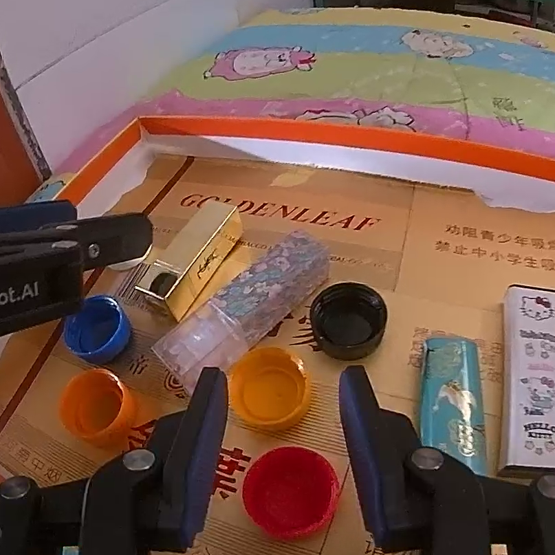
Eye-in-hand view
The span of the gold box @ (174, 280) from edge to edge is 2.4 cm.
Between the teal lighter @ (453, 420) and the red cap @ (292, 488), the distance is 5.8 cm.
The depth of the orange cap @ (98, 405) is 15.6 cm.
